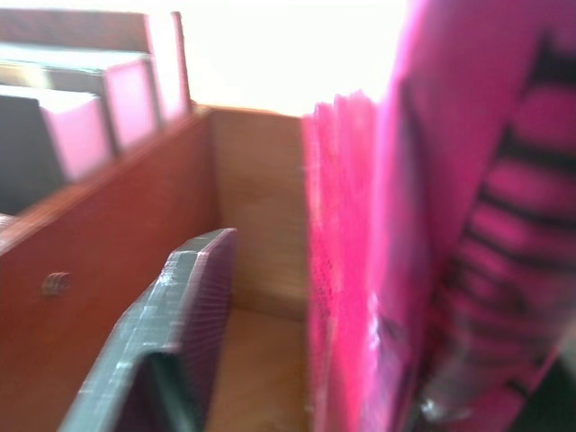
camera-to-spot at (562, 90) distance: 1.6 inches.
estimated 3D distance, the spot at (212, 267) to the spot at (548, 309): 2.4 inches.
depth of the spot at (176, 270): 3.0 inches.
